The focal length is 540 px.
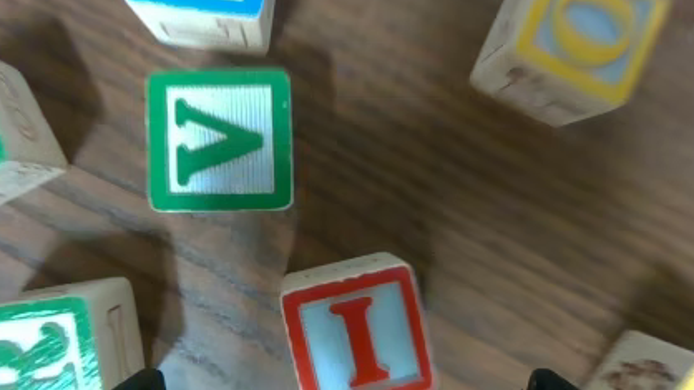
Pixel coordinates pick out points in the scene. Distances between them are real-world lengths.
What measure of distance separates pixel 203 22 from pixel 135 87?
33 millimetres

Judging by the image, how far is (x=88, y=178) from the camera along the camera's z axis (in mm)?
140

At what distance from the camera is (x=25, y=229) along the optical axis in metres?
0.138

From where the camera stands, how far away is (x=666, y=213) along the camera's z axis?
155 mm

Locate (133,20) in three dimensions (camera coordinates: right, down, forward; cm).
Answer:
(-5.6, -4.6, 14.2)

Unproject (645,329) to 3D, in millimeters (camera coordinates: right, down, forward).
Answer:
(85, 39, 153)

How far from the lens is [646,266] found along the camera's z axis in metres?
0.154

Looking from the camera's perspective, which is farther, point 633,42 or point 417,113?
point 417,113

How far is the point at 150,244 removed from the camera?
141 mm

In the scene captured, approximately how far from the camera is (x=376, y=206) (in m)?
0.147

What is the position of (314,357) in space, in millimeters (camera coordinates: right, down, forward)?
(-7, 35, 115)

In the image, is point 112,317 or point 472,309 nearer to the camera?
point 112,317

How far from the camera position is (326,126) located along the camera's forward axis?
0.479ft

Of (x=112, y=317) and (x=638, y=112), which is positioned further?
(x=638, y=112)

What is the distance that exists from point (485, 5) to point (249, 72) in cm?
7.4

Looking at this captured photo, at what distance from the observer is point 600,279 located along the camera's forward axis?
0.500 ft

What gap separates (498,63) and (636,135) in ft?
0.174

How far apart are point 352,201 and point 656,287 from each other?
91 millimetres

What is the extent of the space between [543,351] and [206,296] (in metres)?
0.094

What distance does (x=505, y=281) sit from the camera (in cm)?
15.0
